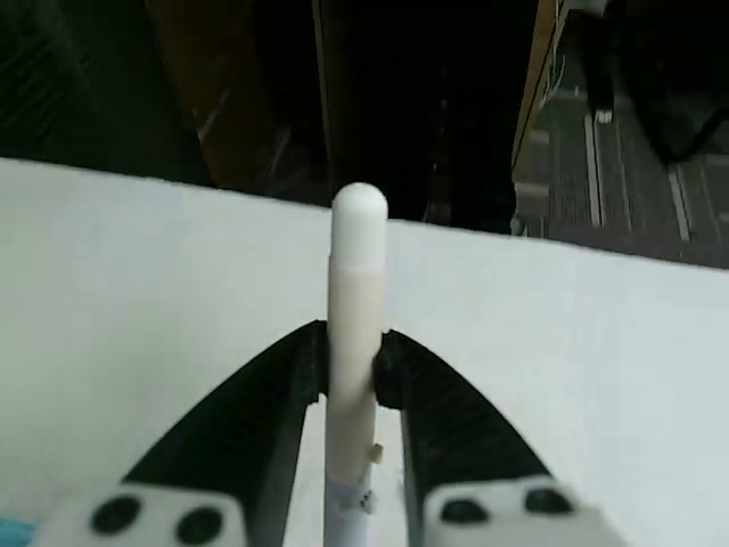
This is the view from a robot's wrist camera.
I'd like the distance from the camera to the surface at <289, 431>. Give it in centimetres. Answer in JSON.
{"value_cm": 10.5}
Ranking the surface at <500, 285> and the surface at <362, 228> by distance from the camera, which comes out farther? Answer in JSON.
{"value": "surface at <500, 285>"}
What is the distance between the camera and the surface at <52, 326> (centimetres)? Answer in JSON.
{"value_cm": 45.6}
What's the distance to the surface at <253, 319> from the camera position (centimetres)? Answer in JSON.
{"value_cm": 44.9}
Give the depth of the surface at <571, 185> relative to the camera. Give it in centimetres. Answer in JSON.
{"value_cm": 159.2}
Depth estimate for the surface at <55, 182>, please. Give it in centimetres. Answer in JSON.
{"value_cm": 55.6}
Checking: how far is the surface at <52, 326> from the surface at <289, 431> (centimetres)? Answer in JSON.
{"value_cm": 43.4}
